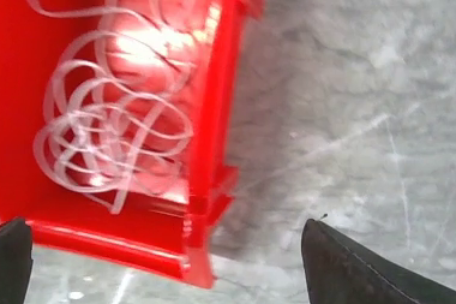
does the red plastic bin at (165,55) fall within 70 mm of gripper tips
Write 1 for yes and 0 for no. 0
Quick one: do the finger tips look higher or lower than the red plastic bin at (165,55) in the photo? lower
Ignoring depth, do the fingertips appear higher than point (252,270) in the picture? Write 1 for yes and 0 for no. 1
